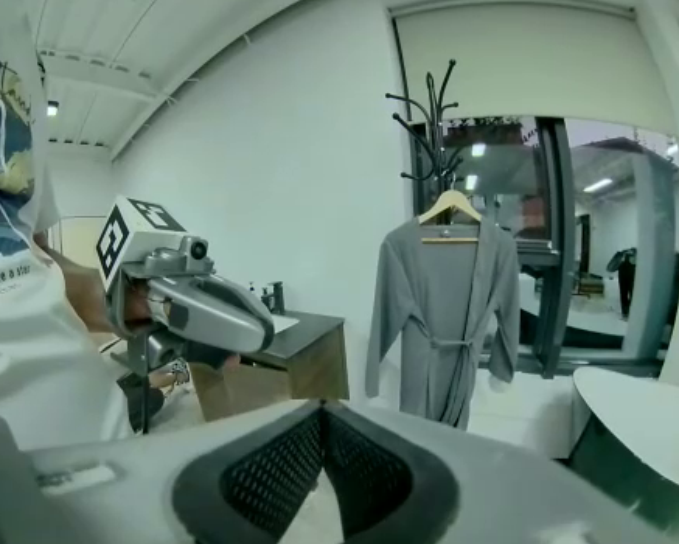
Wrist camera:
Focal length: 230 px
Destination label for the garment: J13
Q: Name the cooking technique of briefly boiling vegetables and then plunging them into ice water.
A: Blanching
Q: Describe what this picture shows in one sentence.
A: In a white-walled room, a grey robe hangs on a wooden hanger from a black coat rack by a window, while a person on the left holds a gripper device with a marker cube on it.
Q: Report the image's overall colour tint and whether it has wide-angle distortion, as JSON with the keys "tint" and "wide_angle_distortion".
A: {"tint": "greenish", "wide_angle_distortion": true}
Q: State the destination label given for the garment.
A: J13
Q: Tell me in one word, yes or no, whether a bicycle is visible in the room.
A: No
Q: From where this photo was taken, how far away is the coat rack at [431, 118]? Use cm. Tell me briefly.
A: Close to 70.7 cm.
